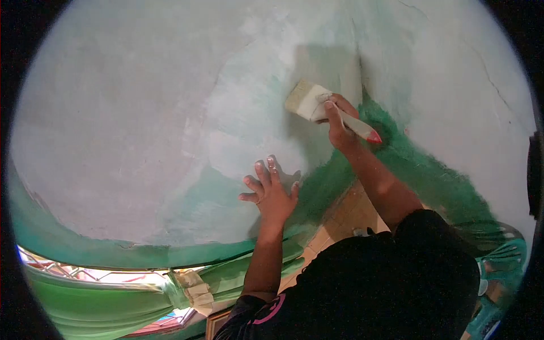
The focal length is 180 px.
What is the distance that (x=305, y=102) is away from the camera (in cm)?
30.0

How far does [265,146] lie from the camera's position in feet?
1.176

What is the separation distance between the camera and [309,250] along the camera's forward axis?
1323 millimetres

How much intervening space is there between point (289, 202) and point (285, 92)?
242 millimetres

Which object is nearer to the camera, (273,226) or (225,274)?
(273,226)

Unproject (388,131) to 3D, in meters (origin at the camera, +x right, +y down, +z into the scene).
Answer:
(0.539, -0.209, 0.682)

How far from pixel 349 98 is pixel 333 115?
1.153 feet

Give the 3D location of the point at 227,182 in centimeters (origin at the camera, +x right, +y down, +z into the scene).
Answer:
(-9.3, 1.3, 33.5)

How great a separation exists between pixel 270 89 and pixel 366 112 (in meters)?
0.592

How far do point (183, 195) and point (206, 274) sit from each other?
0.993 ft

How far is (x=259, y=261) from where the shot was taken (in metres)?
0.373

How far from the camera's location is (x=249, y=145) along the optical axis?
0.324 m

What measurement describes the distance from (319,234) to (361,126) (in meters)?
1.324

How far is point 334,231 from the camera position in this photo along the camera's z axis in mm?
1346

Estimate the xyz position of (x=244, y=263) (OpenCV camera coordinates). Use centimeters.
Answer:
(-10.3, 29.1, 52.1)

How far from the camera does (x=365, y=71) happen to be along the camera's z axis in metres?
0.450

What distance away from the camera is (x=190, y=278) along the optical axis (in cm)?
35.9

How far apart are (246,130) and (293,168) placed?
232mm

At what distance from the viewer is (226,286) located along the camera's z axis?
0.460 m
